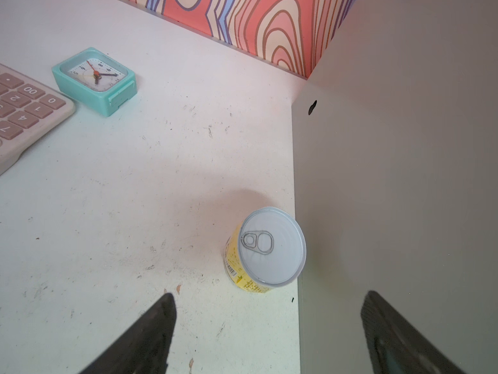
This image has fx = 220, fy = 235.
Fingertips to the yellow tin at (267, 250): how far? [mm]
Roughly 120 mm.
